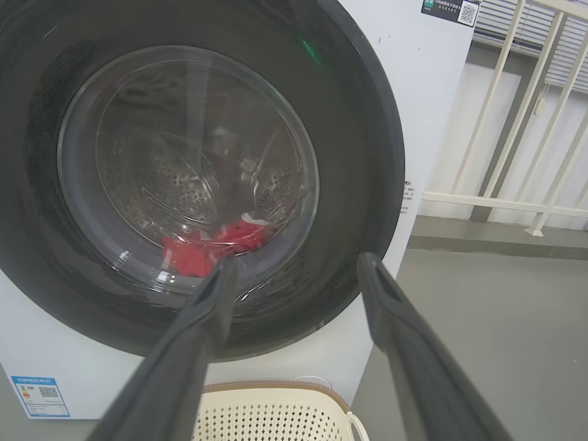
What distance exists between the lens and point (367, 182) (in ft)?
1.141

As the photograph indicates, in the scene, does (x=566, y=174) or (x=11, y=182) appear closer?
(x=11, y=182)

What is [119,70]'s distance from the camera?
1.052 ft

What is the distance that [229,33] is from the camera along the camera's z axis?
11.47 inches

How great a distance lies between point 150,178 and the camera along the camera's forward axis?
43.5cm

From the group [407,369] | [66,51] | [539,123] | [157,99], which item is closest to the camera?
[407,369]

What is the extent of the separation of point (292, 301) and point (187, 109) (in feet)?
0.945

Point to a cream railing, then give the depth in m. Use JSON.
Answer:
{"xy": [549, 123], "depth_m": 1.432}

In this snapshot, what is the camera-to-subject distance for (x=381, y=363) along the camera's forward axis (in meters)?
0.752

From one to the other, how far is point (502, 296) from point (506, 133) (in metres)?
0.853

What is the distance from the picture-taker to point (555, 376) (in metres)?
0.776

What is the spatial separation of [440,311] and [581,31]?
1334 millimetres

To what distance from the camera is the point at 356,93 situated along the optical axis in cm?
30.7

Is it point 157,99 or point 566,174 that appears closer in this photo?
point 157,99

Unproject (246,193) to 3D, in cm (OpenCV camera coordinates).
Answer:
(-7.3, -4.1, 46.9)

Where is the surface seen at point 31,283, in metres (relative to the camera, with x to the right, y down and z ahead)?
(-0.325, 0.078, 0.359)

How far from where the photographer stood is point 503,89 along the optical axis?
4.622 feet

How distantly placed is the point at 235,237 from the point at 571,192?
1948mm
